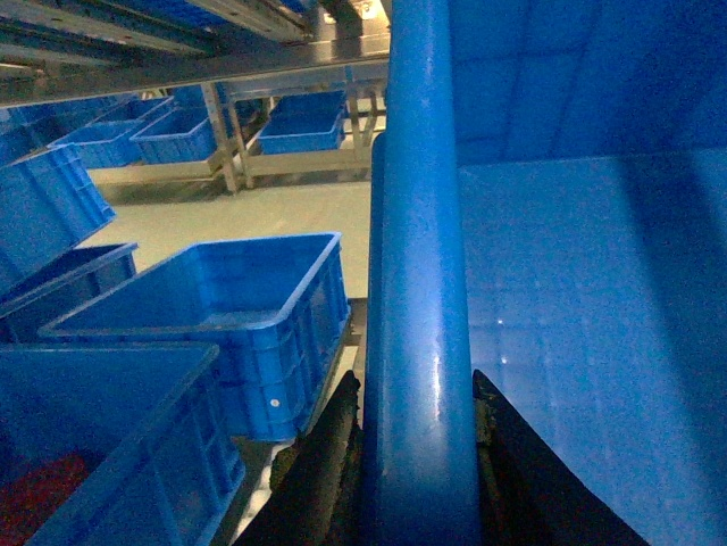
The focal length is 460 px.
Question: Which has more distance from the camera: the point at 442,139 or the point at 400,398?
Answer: the point at 442,139

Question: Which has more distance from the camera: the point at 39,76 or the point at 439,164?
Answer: the point at 39,76

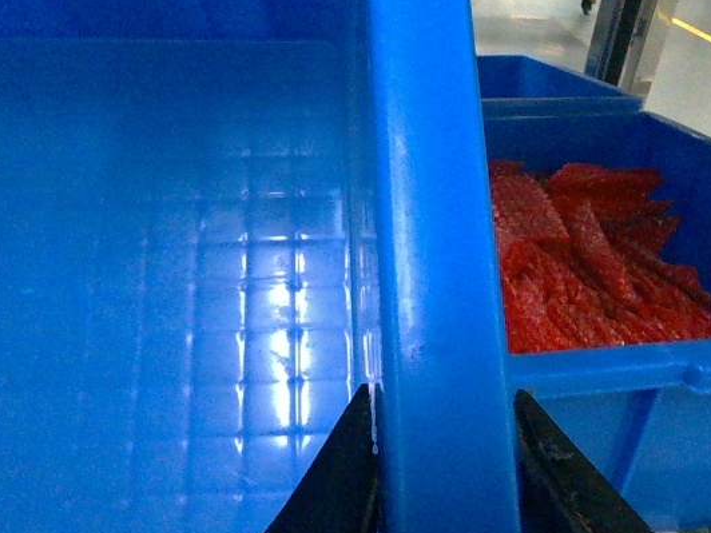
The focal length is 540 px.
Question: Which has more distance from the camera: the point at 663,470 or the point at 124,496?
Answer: the point at 663,470

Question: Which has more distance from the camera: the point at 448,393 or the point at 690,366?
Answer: the point at 690,366

